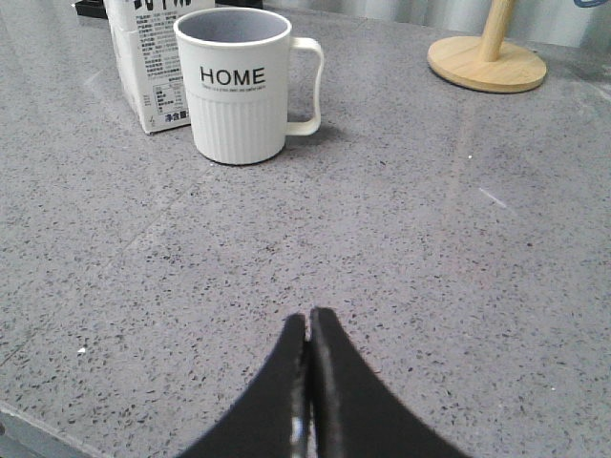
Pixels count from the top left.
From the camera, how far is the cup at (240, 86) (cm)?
Around 31.1 centimeters
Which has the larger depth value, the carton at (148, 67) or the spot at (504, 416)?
The carton at (148, 67)
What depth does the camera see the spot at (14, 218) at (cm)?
Around 31.0 centimeters
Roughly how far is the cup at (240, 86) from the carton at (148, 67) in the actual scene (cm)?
Around 9.4 centimeters
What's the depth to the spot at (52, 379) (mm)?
Around 218 millimeters
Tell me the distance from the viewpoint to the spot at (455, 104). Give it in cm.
Around 45.3 centimeters
